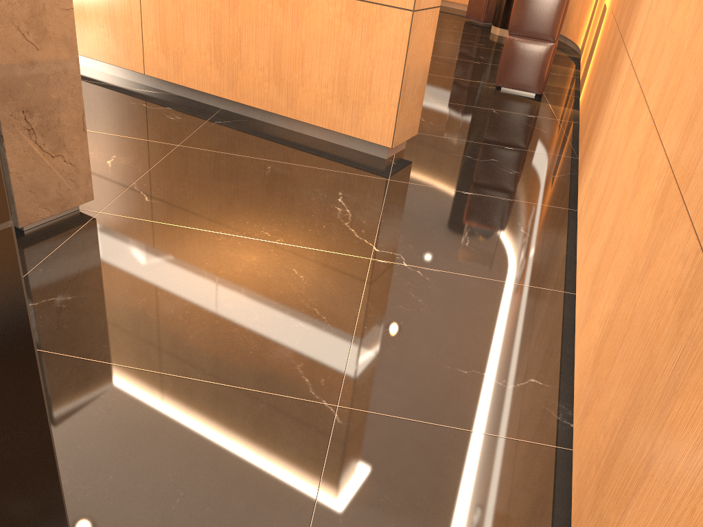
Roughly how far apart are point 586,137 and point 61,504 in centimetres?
374

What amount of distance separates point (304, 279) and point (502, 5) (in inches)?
302

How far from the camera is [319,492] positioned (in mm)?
1704

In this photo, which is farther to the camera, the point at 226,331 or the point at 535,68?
the point at 535,68

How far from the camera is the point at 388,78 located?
3.73m

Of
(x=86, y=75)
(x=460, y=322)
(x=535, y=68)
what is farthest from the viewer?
(x=535, y=68)

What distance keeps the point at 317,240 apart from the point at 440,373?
1031 mm

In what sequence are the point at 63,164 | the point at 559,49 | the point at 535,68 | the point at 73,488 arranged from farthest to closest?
1. the point at 559,49
2. the point at 535,68
3. the point at 63,164
4. the point at 73,488

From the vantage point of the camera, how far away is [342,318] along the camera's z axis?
2431 millimetres

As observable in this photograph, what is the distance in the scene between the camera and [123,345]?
214 centimetres

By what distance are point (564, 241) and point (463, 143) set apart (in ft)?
4.89

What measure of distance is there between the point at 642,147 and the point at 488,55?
19.8 ft

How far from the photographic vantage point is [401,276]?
276cm

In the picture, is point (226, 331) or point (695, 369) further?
point (226, 331)

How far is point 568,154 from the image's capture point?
455cm

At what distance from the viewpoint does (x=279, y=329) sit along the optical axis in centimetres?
232

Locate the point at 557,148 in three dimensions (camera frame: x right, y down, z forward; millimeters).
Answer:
(1571, -879, 4652)

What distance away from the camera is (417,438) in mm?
1921

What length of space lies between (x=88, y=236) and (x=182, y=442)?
4.38 feet

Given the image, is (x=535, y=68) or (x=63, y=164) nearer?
(x=63, y=164)

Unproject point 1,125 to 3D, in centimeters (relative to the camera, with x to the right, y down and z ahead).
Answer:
(-138, -55, 240)

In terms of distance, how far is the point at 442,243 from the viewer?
308 cm

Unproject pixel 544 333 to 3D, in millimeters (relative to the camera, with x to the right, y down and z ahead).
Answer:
(796, 287, 2506)
